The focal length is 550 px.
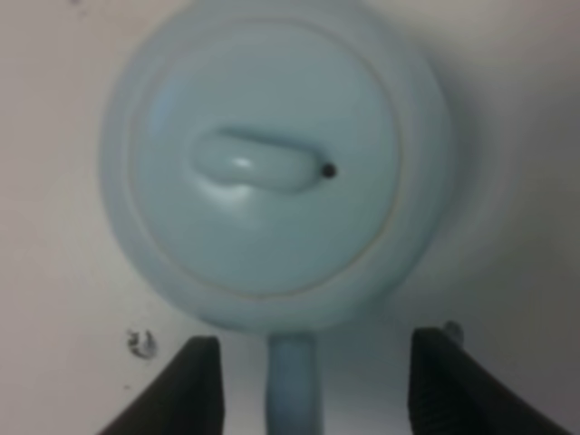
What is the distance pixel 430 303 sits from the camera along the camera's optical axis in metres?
0.18

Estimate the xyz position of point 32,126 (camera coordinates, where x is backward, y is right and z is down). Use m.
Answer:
(-0.176, -0.082, -0.029)

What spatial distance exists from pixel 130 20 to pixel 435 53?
0.310 ft

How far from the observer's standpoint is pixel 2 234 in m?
0.18

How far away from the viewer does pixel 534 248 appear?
0.18 metres

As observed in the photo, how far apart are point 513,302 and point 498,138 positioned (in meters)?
0.05

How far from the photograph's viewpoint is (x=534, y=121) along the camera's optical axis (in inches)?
6.86

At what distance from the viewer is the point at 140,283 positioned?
17.7 centimetres

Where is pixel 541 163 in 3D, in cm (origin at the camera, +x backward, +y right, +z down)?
(-17.5, 7.8, -1.7)

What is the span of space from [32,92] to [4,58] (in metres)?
0.01

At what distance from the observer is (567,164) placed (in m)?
0.17

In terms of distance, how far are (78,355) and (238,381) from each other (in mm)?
53

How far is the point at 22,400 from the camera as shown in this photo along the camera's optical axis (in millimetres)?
181

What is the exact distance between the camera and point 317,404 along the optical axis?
0.574 ft

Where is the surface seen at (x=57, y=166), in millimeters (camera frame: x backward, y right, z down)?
(-178, -75, -17)

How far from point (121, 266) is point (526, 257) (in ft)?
0.42

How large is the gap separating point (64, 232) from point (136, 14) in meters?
0.07

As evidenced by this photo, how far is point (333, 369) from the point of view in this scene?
0.18 metres
